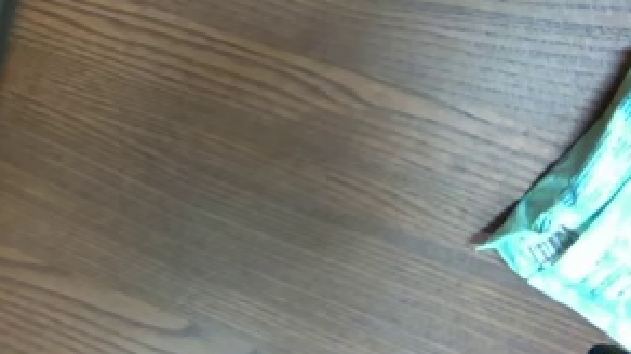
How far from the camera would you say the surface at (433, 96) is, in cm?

37.3 cm

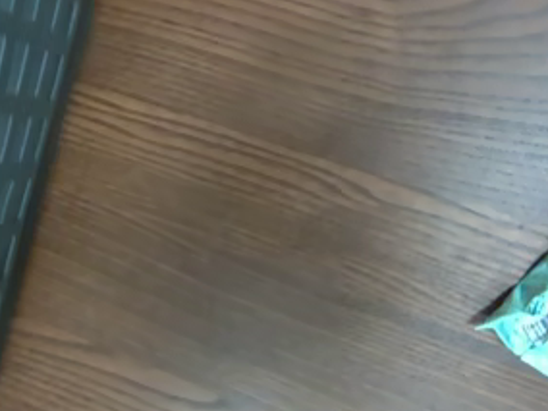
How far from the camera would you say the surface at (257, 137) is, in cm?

38.0 cm

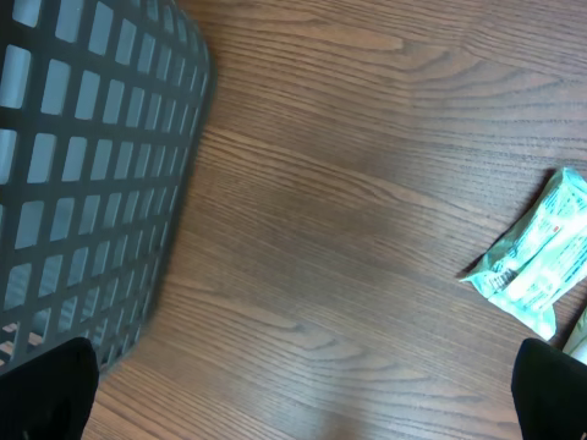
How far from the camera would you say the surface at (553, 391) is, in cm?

7.5 cm

